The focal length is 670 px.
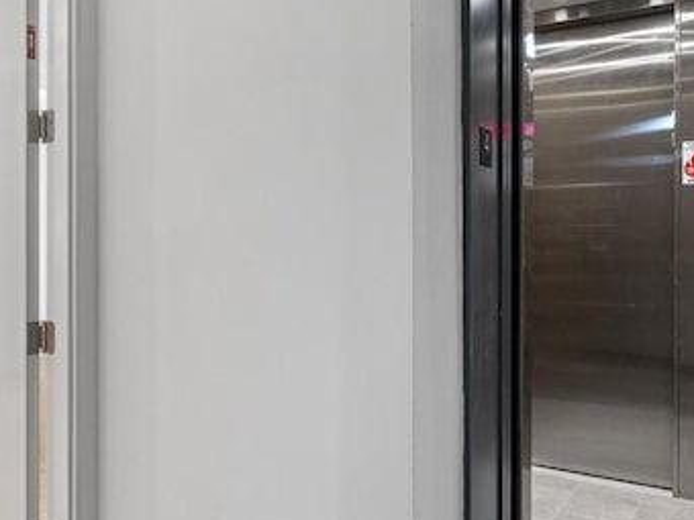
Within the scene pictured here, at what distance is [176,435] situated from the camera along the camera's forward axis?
1.88 meters

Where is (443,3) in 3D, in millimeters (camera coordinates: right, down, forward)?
(228, -616, 1612)

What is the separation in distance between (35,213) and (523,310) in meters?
1.55

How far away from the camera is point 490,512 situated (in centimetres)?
186

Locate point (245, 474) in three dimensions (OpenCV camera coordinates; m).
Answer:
(-0.27, 0.56, 1.75)

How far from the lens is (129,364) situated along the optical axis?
6.46 ft

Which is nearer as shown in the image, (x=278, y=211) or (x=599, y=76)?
(x=278, y=211)

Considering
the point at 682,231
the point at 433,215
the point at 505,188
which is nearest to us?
the point at 433,215

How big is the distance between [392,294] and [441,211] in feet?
0.81

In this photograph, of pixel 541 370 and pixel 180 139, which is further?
pixel 541 370

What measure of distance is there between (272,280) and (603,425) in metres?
2.85

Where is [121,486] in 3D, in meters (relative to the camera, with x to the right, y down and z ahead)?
(-0.69, 0.69, 1.99)

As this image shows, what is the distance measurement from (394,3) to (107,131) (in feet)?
3.29

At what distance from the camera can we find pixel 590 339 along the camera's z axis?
3905 mm

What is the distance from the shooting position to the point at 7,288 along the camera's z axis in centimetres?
206

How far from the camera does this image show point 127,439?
198 cm

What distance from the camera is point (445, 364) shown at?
1.65 meters

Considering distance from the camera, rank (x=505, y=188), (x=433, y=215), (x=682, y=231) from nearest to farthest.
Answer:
(x=433, y=215)
(x=505, y=188)
(x=682, y=231)

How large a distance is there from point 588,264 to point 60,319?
2937mm

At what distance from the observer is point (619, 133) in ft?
12.3

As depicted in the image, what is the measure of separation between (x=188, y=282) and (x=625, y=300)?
2.76m

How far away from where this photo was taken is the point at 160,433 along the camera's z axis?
1909 mm

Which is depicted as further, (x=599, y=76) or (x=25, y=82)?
(x=599, y=76)
